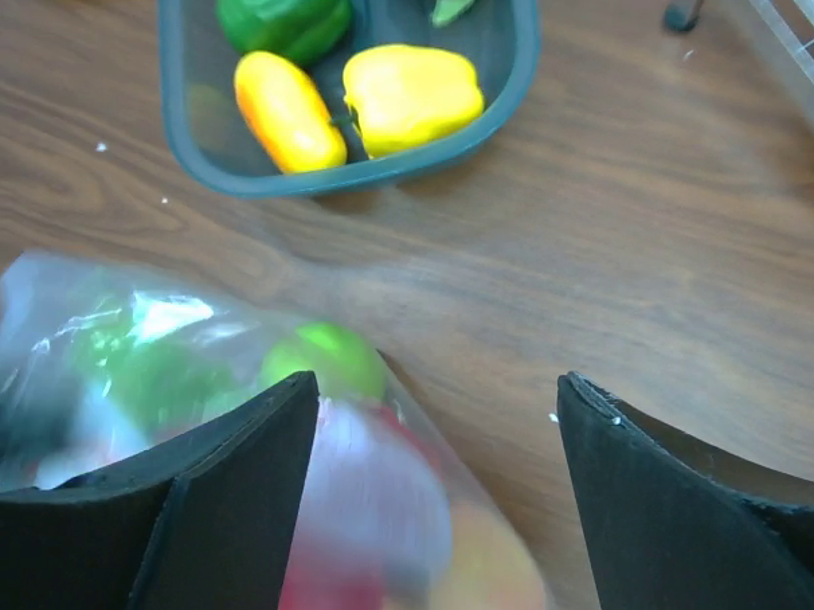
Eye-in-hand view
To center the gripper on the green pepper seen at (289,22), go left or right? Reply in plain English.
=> I'm going with left.
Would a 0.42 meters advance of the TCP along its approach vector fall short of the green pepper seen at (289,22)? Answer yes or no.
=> No
